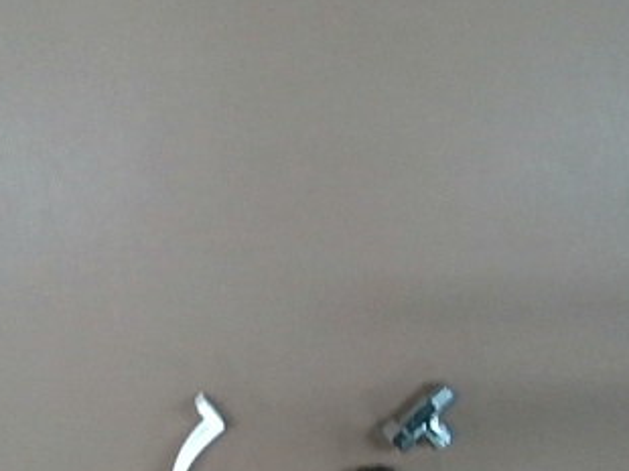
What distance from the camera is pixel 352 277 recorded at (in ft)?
1.974

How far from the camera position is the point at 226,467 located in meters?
0.591

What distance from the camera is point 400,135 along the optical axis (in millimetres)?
605

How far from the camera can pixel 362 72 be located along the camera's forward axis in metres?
0.602

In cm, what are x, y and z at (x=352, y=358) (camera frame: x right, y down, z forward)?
(2.8, 9.4, 60.2)

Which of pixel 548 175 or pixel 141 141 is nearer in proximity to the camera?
pixel 141 141

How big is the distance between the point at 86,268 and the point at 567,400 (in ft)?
1.261

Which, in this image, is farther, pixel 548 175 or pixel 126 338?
pixel 548 175

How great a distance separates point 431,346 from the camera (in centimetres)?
61.0

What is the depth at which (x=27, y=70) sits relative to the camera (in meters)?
0.571

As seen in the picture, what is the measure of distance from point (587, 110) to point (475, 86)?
0.087m

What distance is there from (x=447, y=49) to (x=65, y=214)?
30.7 cm

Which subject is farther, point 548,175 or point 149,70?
point 548,175

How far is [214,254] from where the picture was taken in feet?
1.932

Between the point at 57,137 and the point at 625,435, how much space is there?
1.619 ft

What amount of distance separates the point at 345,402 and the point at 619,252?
0.238 m

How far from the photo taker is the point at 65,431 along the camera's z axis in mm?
575

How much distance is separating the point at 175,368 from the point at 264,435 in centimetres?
8.6

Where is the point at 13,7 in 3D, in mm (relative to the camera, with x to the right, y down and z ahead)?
(-219, -165, 570)

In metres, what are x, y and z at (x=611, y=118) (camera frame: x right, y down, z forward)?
(0.220, -0.085, 0.625)

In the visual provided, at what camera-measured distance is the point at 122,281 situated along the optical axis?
581 millimetres
